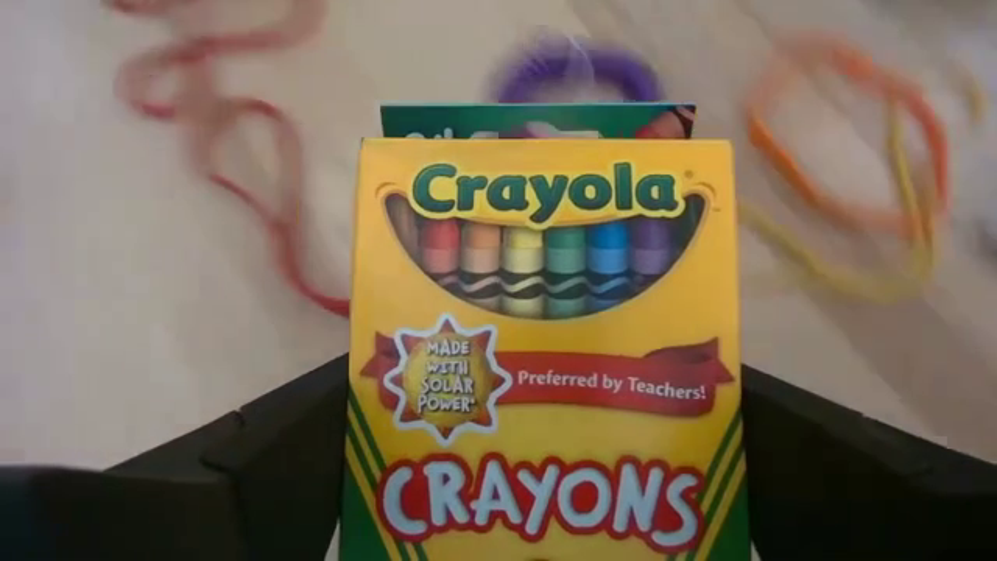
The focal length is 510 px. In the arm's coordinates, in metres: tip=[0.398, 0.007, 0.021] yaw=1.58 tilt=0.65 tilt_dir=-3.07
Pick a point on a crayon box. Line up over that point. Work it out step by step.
Crayon box: pixel (546, 343)
Going straight down, the gripper lands at: (543, 370)
Gap right in the image: about -0.001 m
Gap up in the image: about 0.002 m
Image right, in the arm's axes = (cos(yaw), sin(yaw)) = (cos(1.58), sin(1.58)) = (-0.009, 1.000)
Image up, in the arm's axes = (-sin(yaw), cos(yaw)) = (-1.000, -0.009)
Move = gap right * image right + gap up * image up = -0.001 * (-0.009, 1.000) + 0.002 * (-1.000, -0.009) = (-0.002, -0.001) m
Target = tip + move = (0.398, 0.007) + (-0.002, -0.001) = (0.396, 0.006) m
Distance to move = sqrt((-0.002)^2 + (-0.001)^2) = 0.002 m
Lined up before the move (within 0.02 m)? 0.002 < 0.02, so yes
